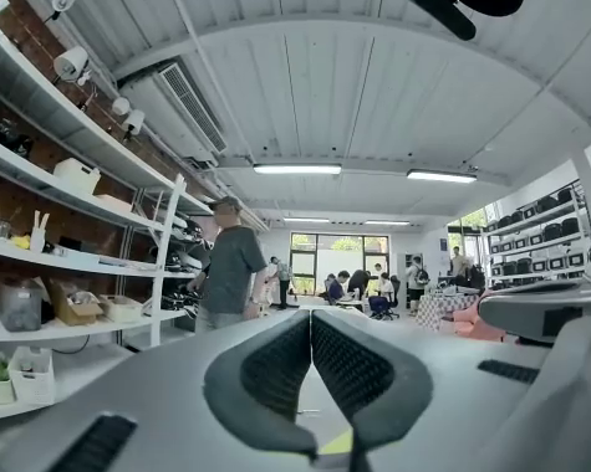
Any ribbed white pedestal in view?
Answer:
no
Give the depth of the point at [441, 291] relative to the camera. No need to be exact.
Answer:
The depth is 2.6 metres.
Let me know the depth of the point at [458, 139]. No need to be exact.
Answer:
About 1.8 metres from the camera.
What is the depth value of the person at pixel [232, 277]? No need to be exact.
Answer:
1.3 metres.
